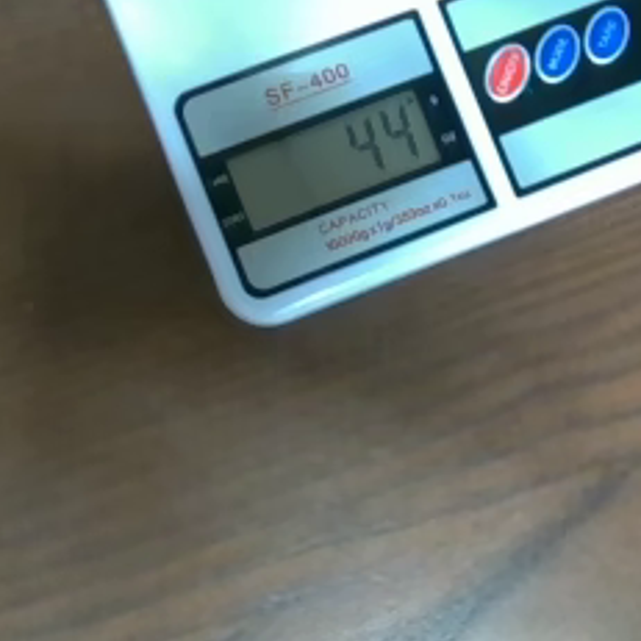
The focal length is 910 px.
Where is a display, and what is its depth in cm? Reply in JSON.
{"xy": [370, 145], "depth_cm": 22.8}
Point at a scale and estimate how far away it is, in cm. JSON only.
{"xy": [439, 56], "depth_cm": 23.1}
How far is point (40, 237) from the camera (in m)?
0.235
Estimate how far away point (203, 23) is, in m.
0.227
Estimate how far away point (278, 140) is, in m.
0.225
